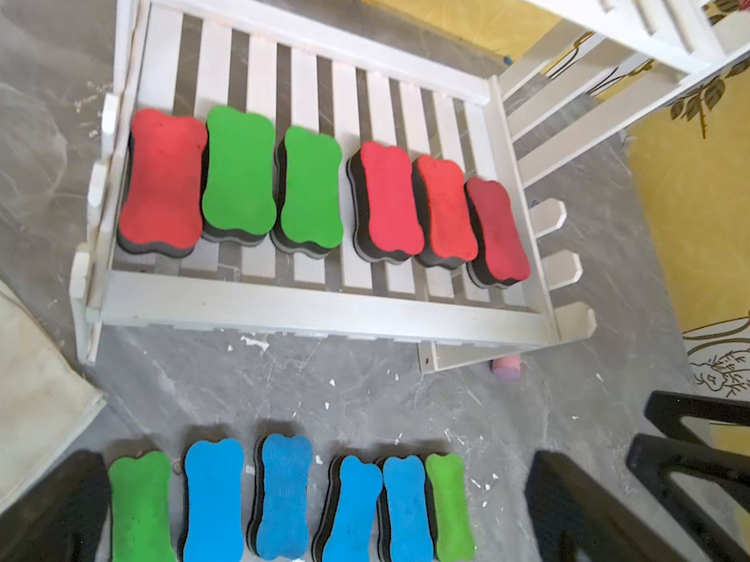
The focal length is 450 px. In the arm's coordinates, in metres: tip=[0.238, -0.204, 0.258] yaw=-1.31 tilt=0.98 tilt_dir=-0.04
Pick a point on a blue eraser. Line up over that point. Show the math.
Blue eraser: pixel (216, 459)
Going straight down, the gripper lands at: (162, 462)
Offset right in the picture ~ 0.035 m
Offset up in the picture ~ 0.002 m
Picture right, in the arm's axes = (cos(yaw), sin(yaw)) = (cos(-1.31), sin(-1.31)) = (0.258, -0.966)
Picture up, in the arm's axes = (-sin(yaw), cos(yaw)) = (0.966, 0.258)
Move = offset right * picture right + offset up * picture up = 0.035 * (0.258, -0.966) + 0.002 * (0.966, 0.258) = (0.011, -0.033) m
Goal = tip + move = (0.238, -0.204) + (0.011, -0.033) = (0.249, -0.237) m
Length of the move = sqrt(0.011**2 + (-0.033)**2) = 0.035 m
Lined up already (within 0.02 m)? 0.035 >= 0.02, so no
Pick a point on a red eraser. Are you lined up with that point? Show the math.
Red eraser: pixel (162, 222)
Going straight down, the gripper lands at: (162, 462)
Offset right in the picture ~ -0.030 m
Offset up in the picture ~ 0.096 m
Picture right, in the arm's axes = (cos(yaw), sin(yaw)) = (cos(-1.31), sin(-1.31)) = (0.258, -0.966)
Picture up, in the arm's axes = (-sin(yaw), cos(yaw)) = (0.966, 0.258)
Move = offset right * picture right + offset up * picture up = -0.030 * (0.258, -0.966) + 0.096 * (0.966, 0.258) = (0.085, 0.054) m
Goal = tip + move = (0.238, -0.204) + (0.085, 0.054) = (0.323, -0.150) m
Length of the move = sqrt(0.085**2 + 0.054**2) = 0.101 m
Lined up (within 0.02 m)? 0.101 >= 0.02, so no
